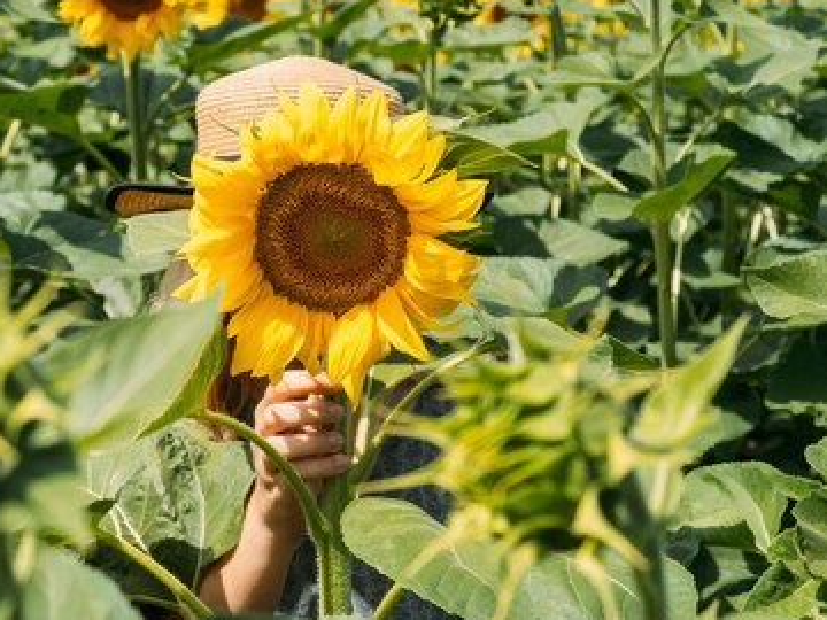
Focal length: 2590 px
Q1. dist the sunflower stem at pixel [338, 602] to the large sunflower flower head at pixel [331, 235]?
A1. 0.29 m

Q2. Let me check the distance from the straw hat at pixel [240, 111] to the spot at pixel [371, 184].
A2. 0.47 m

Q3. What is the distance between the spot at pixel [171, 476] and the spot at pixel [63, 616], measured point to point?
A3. 0.80 m

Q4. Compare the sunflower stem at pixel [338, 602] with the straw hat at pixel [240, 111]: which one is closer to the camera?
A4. The sunflower stem

